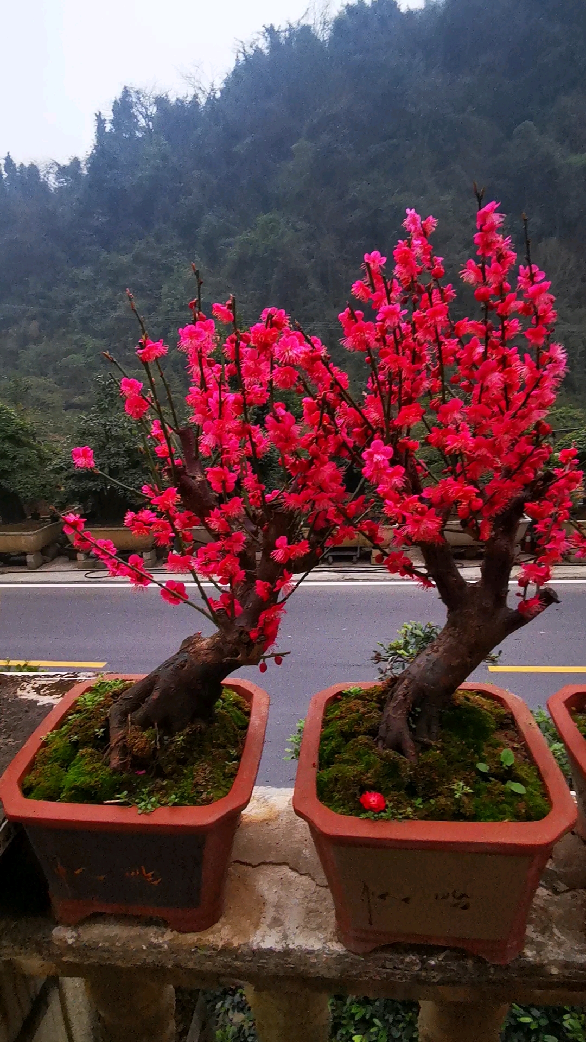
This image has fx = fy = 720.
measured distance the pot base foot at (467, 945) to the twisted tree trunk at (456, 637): 31 cm
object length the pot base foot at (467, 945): 18 cm
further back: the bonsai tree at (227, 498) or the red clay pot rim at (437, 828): The bonsai tree
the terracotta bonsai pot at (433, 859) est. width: 26 cm
